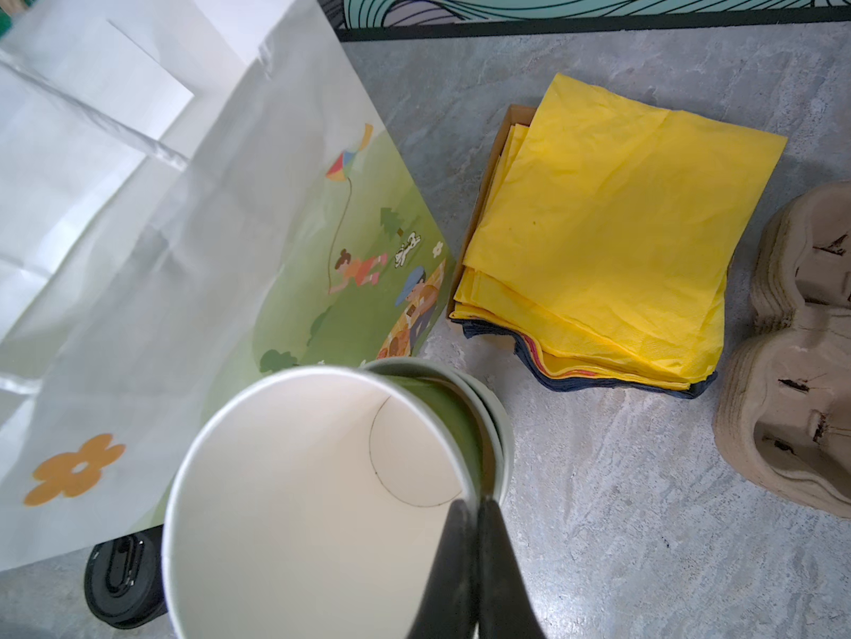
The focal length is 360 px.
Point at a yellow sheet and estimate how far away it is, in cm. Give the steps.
Position in the image: (631, 187)
Edges: (576, 358), (653, 107)
Apparent size = √((653 - 576)² + (358 - 107)²) = 263 px
True size ≈ 22.2 cm
Depth = focal length × true size / apparent size = 360 × 22.2 / 263 = 30.4 cm
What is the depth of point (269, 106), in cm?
12.0
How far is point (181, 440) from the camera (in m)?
0.157
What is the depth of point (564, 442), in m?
0.329
